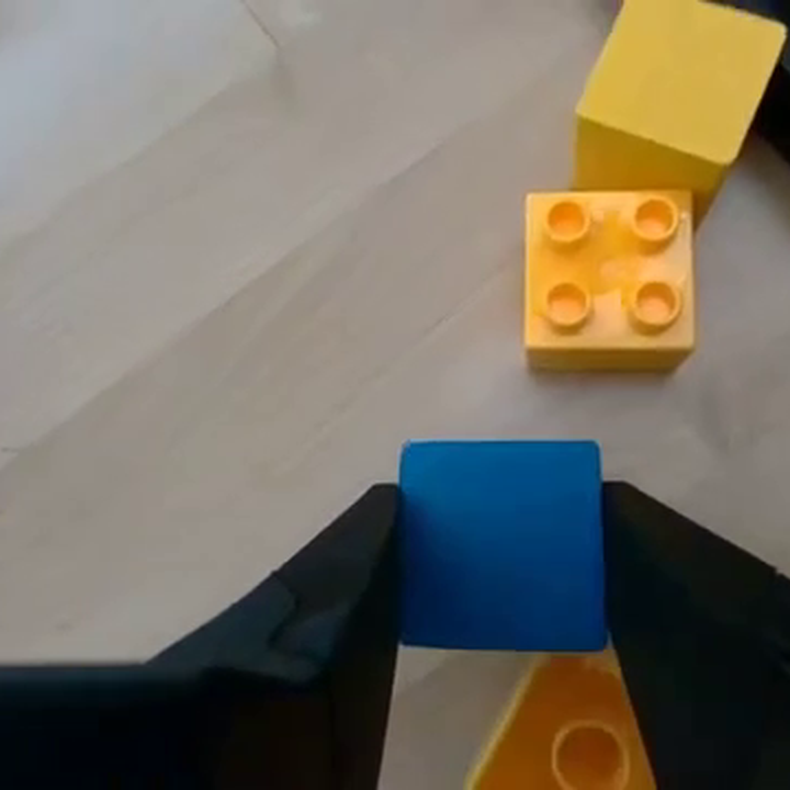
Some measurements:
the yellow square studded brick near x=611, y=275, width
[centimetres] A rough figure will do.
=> I'd put it at 3 cm.
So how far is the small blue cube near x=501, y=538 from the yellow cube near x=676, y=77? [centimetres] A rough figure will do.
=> I'd say 9 cm.
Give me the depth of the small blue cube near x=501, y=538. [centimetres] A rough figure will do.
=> It's about 10 cm away.
